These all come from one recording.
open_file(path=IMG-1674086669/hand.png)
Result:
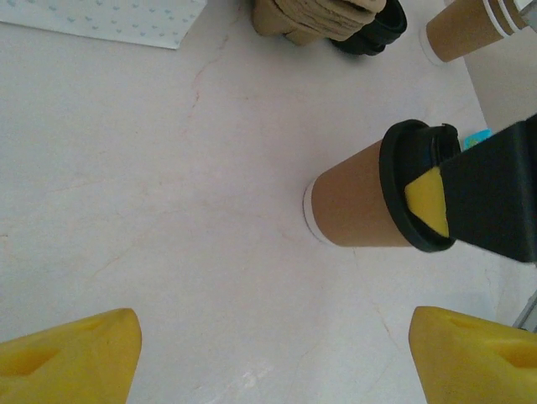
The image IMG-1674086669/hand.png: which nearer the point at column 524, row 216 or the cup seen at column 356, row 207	the point at column 524, row 216
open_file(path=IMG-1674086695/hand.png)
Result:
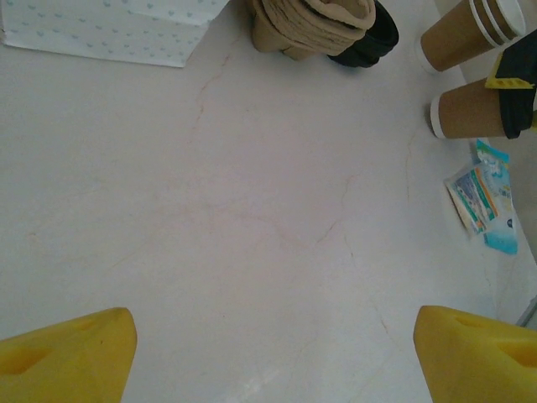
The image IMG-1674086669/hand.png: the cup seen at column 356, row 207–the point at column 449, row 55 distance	40 cm
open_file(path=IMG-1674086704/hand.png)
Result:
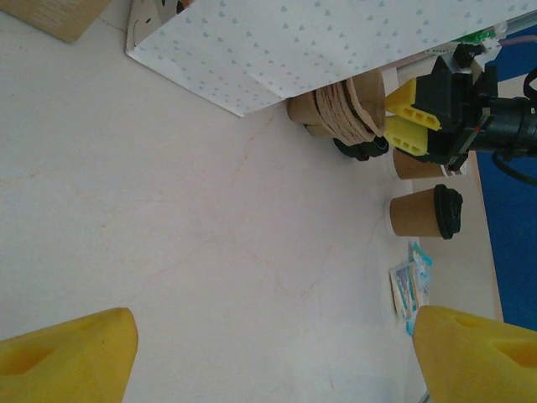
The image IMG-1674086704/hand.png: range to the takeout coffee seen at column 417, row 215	52 cm
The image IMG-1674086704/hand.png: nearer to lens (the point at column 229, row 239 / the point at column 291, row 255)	the point at column 229, row 239
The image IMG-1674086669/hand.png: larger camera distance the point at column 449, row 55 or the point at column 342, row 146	the point at column 449, row 55
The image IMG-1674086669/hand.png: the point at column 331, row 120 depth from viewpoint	32 cm
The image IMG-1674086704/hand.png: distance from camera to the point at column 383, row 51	21 cm
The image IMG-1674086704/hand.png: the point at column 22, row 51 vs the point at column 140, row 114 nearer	the point at column 22, row 51
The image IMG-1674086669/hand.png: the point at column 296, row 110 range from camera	29 cm
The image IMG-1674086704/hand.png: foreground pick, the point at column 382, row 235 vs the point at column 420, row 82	the point at column 420, row 82
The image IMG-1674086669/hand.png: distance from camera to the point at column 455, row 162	15 cm
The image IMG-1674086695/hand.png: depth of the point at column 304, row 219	29 cm
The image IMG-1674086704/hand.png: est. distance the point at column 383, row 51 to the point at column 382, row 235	37 cm
